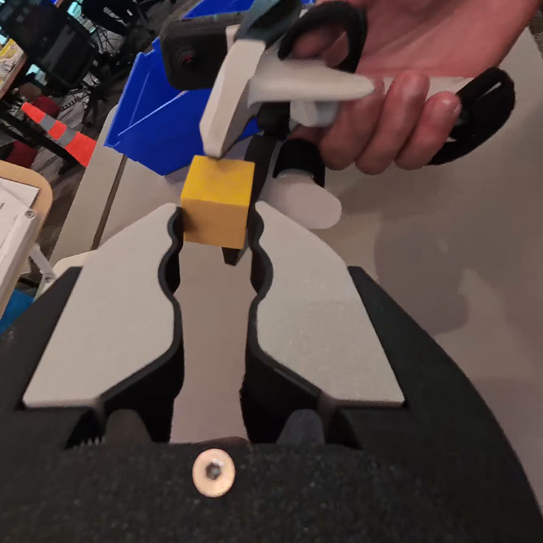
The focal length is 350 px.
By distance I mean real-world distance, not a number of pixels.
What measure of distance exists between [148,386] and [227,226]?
0.224ft

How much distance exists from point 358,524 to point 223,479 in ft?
0.060

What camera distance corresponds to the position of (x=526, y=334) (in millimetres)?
226

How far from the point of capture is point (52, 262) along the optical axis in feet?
2.038

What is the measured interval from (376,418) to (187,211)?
0.084 metres

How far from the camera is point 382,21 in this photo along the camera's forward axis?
0.182 m

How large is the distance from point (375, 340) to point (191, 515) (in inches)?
1.90

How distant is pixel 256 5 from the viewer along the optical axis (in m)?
0.142

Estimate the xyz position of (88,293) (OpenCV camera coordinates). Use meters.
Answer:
(-0.045, 0.005, 0.080)

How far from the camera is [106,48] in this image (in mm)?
3613

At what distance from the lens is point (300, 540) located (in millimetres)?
48

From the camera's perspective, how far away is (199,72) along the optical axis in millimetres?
223

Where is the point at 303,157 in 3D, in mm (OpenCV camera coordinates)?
(17, -69, 200)

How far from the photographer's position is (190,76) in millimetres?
224

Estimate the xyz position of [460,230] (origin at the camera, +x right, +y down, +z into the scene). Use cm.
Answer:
(12.8, -3.3, 26.2)

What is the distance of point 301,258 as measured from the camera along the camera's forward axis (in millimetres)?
99
